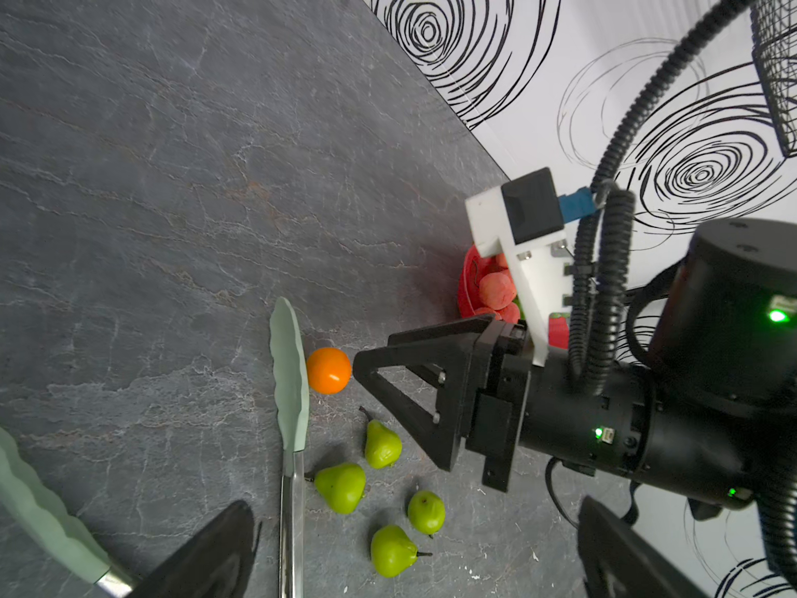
how far the tangerine from gripper fingers
(Unit: centimeters)

About 16.2 centimeters.

